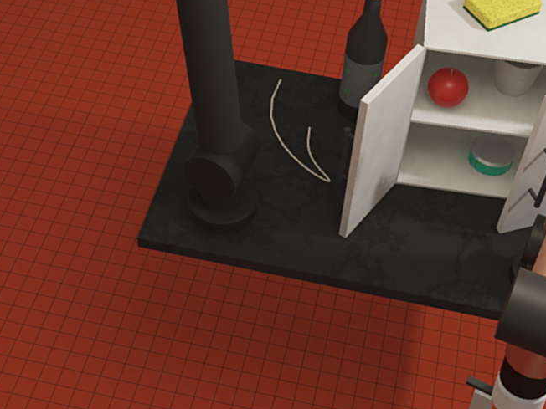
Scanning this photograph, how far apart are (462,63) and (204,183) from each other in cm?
53.8

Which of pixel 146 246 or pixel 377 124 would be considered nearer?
pixel 377 124

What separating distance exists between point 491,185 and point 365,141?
1.256 feet

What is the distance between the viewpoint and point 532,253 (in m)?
1.53

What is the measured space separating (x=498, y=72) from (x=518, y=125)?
0.340 ft

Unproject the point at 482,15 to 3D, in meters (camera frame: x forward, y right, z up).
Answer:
(1.528, 0.343, 0.310)

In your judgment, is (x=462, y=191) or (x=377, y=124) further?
(x=462, y=191)

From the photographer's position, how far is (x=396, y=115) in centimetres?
155.7

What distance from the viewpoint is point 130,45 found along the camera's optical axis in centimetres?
289.4

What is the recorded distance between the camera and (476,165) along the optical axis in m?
1.77

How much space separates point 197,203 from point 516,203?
0.56 metres

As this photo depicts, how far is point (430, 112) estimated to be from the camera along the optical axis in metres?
1.64

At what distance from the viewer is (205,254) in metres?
1.65

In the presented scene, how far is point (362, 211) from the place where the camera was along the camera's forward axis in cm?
166.9

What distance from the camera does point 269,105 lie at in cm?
187.8

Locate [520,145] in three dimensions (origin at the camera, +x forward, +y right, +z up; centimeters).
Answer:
(183.1, 48.6, 11.5)

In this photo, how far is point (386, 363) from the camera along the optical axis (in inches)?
87.08

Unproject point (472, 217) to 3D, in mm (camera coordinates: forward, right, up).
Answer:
(1714, 367, -25)

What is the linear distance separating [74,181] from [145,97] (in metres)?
0.37

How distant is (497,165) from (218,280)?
0.86 metres
